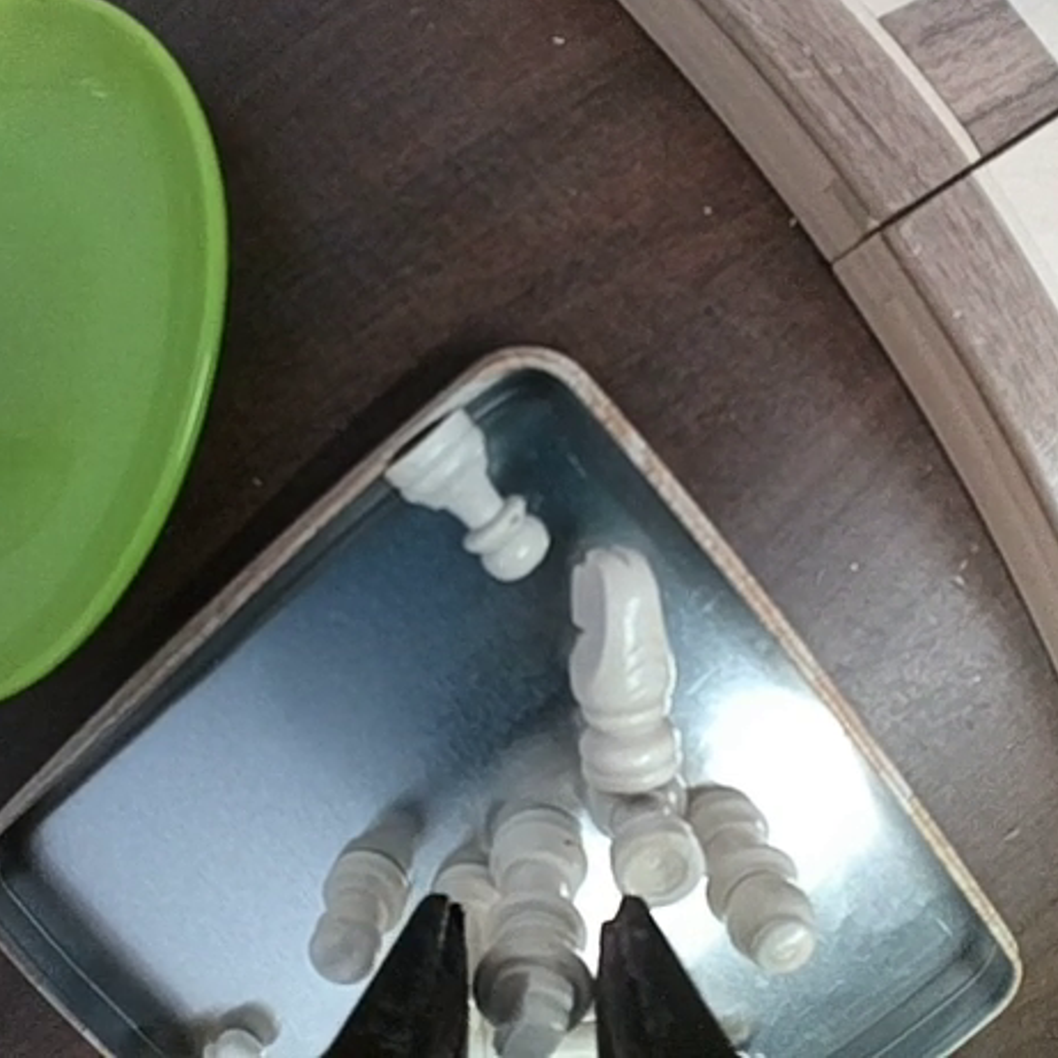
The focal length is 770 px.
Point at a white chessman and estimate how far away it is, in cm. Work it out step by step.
Location: (439, 473)
Edges: (420, 439), (534, 567)
Size in pixels = sqrt((534 - 420)**2 + (567 - 439)**2) = 171 px
Physical size ~ 2.8 cm
Distance from the camera = focal length * physical size / size in pixels = 770 * 2.8 / 171 = 12.6 cm
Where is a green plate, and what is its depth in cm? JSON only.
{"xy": [1, 226], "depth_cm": 12.6}
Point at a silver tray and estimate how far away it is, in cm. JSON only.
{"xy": [361, 673], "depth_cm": 13.3}
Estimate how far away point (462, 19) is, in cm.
12.7
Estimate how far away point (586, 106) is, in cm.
12.7
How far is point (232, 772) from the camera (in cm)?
13.5
